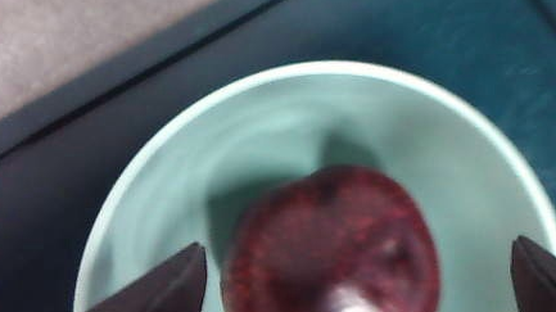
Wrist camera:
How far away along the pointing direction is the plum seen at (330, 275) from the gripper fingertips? 0.8 inches
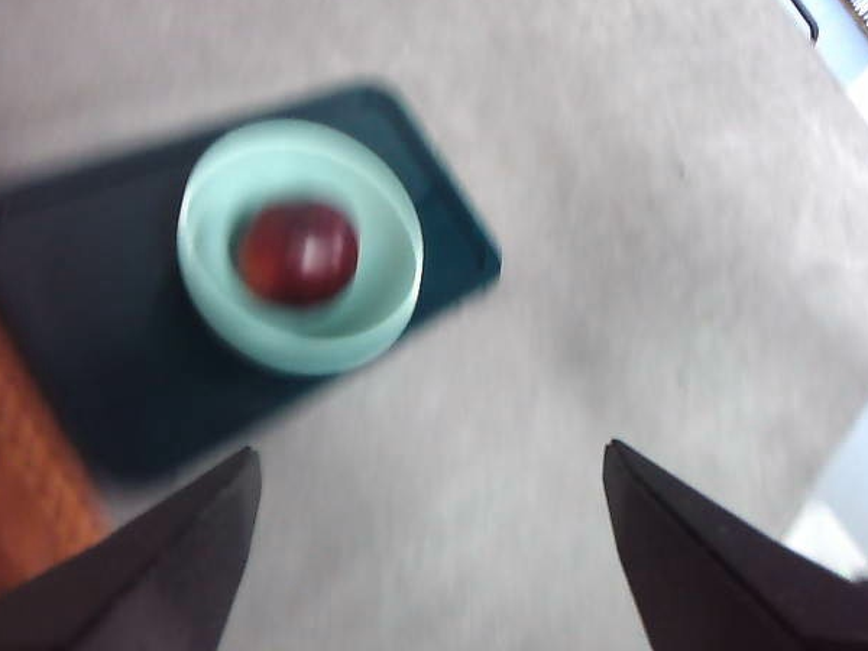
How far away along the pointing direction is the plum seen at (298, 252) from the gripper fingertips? 8.3 inches
